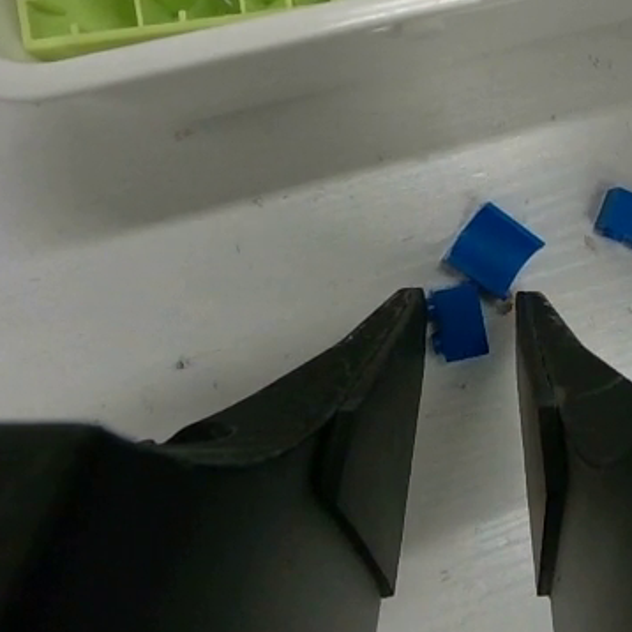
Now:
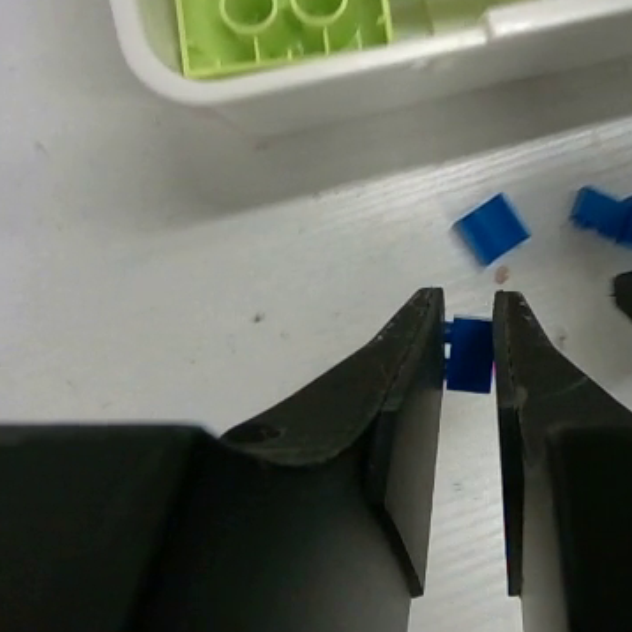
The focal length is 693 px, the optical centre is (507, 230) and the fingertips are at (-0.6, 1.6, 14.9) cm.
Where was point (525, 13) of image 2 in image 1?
out of view
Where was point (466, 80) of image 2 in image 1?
[459, 46]
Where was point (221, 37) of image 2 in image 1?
out of view
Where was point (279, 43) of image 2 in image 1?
out of view
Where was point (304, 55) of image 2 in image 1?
[210, 15]
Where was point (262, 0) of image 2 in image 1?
out of view
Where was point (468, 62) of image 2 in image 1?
[459, 22]
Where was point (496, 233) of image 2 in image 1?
[499, 247]
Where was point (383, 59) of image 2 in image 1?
[327, 21]
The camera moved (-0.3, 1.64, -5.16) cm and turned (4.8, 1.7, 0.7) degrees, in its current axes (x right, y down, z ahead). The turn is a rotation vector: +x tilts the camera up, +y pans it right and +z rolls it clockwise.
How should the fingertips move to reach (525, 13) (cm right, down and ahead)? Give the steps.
In image 1: out of view, so can't triangulate
Depth by eye ≈ 15.0 cm
Right of the camera = (x - centre x) · depth / focal length = (525 - 507) · 15.0 / 693 = 0.4 cm
Down from the camera = (y - centre y) · depth / focal length = (13 - 230) · 15.0 / 693 = -4.7 cm
Offset = (right, down, depth) - fingertips = (0.4, -4.7, 15.0) - (-0.6, 1.6, 14.9) = (1.0, -6.3, 0.1) cm
Between the fingers? no
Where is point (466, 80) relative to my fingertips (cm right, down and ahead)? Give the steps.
In image 1: (459, 46)
Lens distortion: small
Without the rotation = (459, 46) rotated by (-4.8, -1.7, -0.7) degrees = (437, 107)
Parallax in x = 437 - 466 = -29 px
Pixels from centre = 437 - 507 = -70 px
Depth = (focal length · move right - pixels from centre · move ahead) / parallax = (693 · (-0.3) - (-70) · (-5.16)) / (-29) = (-207.9 - 361.2) / (-29) = -569.1 / (-29) = 19.6 cm
Right of the camera = (x - centre x) · depth / focal length = (466 - 507) · 19.6 / 693 = -1.2 cm
Down from the camera = (y - centre y) · depth / focal length = (80 - 230) · 19.6 / 693 = -4.2 cm
Offset = (right, down, depth) - fingertips = (-1.2, -4.2, 19.6) - (-0.6, 1.6, 14.9) = (-0.6, -5.8, 4.7) cm
Between the fingers? no
